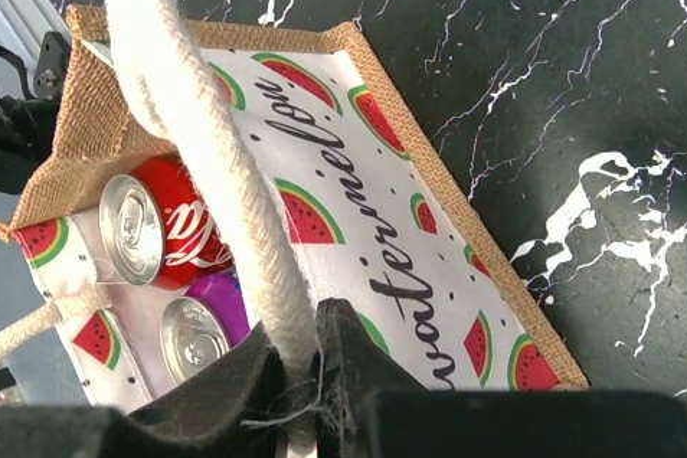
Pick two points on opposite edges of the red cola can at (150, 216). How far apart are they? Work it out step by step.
Actual size ≈ 5.8 cm
Opposite edges: (129, 174), (185, 286)
Size in pixels = √((185 − 129)² + (286 − 174)²) = 125 px
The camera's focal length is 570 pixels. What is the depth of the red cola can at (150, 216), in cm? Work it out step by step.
Depth = focal length × actual size ÷ size in pixels = 570 × 5.8 ÷ 125 = 26.4 cm
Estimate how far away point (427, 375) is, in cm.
20.4
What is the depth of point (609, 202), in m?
0.243
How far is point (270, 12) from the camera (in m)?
0.337
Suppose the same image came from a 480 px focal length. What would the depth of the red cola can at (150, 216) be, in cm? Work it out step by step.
Depth = focal length × actual size ÷ size in pixels = 480 × 5.8 ÷ 125 = 22.3 cm
